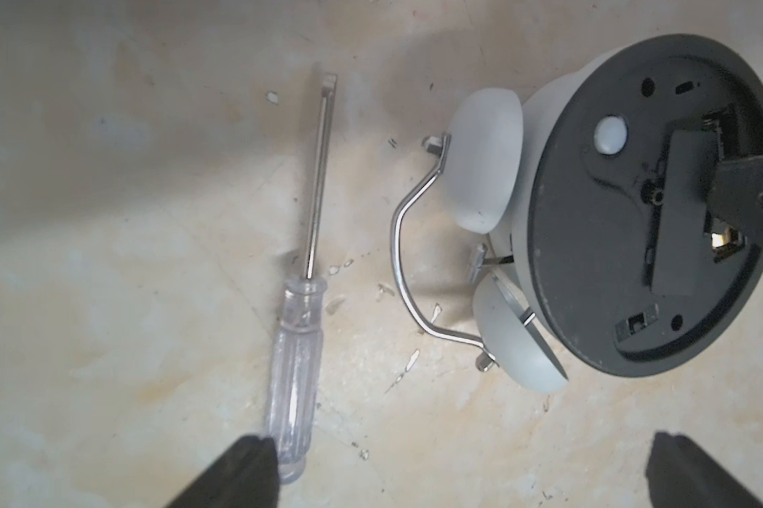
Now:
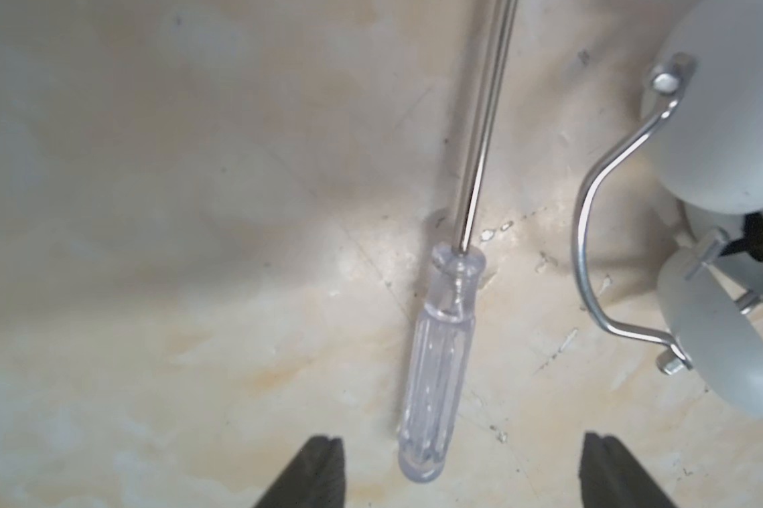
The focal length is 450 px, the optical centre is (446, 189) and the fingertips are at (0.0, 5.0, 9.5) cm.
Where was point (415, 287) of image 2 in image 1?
[277, 312]
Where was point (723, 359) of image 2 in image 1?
[509, 349]
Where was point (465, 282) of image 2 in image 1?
[311, 298]
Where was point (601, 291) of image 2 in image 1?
[432, 314]
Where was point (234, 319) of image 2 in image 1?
[127, 338]
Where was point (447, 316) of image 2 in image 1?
[297, 328]
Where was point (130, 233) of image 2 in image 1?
[49, 266]
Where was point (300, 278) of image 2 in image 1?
[183, 304]
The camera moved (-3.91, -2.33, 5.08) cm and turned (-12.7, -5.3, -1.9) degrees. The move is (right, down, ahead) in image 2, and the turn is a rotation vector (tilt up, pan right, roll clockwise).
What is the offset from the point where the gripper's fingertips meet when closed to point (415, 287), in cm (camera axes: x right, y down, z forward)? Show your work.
Same point in image 1: (277, 312)
Lens distortion: small
Without the rotation = (277, 312) rotated by (12.7, 5.3, 1.9) degrees = (326, 203)
Shift in x = 326 − 415 = -89 px
Pixels from centre = 326 − 446 = -120 px
Depth = (focal length × move right − pixels from centre × move ahead) ÷ shift = (450 × (-3.91) − (-120) × 5.08) ÷ (-89) = (-1759.5 − (-609.6)) ÷ (-89) = -1149.9 ÷ (-89) = 12.9 cm
Right of the camera ≈ -0.9 cm
Down from the camera ≈ 2.6 cm
From the fingertips = (right, down, depth) − fingertips = (-0.9, 2.6, 12.9) − (0.0, 5.0, 9.5) = (-0.9, -2.4, 3.4) cm
If I closed now, would that point be between the fingertips? no
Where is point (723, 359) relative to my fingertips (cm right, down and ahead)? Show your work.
Same point in image 1: (509, 349)
Lens distortion: small
Without the rotation = (509, 349) rotated by (12.7, 5.3, 1.9) degrees = (544, 247)
Shift in x = 544 − 723 = -179 px
Pixels from centre = 544 − 446 = 98 px
Depth = (focal length × move right − pixels from centre × move ahead) ÷ shift = (450 × (-3.91) − 98 × 5.08) ÷ (-179) = (-1759.5 − 497.84) ÷ (-179) = -2257.34 ÷ (-179) = 12.6 cm
Right of the camera ≈ 7.7 cm
Down from the camera ≈ 4.4 cm
From the fingertips = (right, down, depth) − fingertips = (7.7, 4.4, 12.6) − (0.0, 5.0, 9.5) = (7.7, -0.6, 3.1) cm
If I closed now, would that point be between the fingertips? no
